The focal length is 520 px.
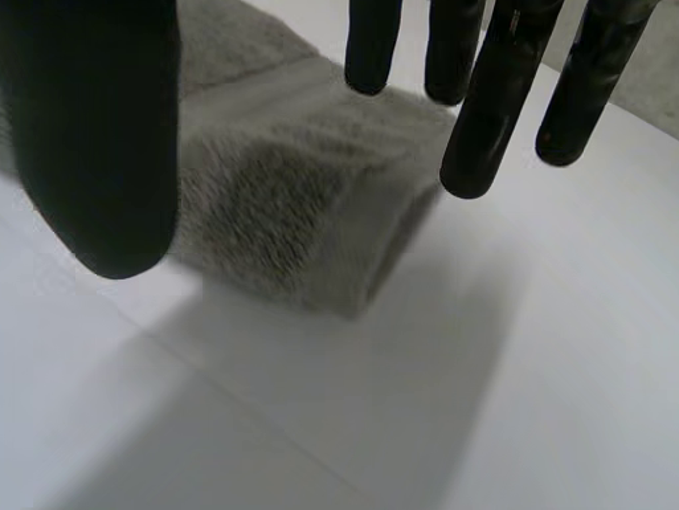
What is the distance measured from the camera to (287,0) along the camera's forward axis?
419 millimetres

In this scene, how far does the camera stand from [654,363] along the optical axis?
0.220m

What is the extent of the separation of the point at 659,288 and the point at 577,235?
5.0 centimetres

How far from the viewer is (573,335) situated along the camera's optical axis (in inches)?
8.42

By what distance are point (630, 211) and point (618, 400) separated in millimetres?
173

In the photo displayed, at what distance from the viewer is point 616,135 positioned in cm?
45.4

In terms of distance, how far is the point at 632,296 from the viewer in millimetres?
251

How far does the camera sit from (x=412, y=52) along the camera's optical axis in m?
0.441

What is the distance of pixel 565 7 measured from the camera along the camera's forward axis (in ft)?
1.696

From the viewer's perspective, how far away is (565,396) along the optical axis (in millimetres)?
189

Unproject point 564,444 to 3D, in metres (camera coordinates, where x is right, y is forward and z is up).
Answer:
(0.077, 0.176, -0.064)

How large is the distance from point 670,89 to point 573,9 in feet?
0.424

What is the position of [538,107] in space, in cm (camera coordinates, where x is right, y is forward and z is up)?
(17.1, 43.4, 12.7)

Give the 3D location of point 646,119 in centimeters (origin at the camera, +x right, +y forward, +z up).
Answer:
(32.9, 53.2, 14.5)

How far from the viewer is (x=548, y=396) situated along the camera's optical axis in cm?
18.6
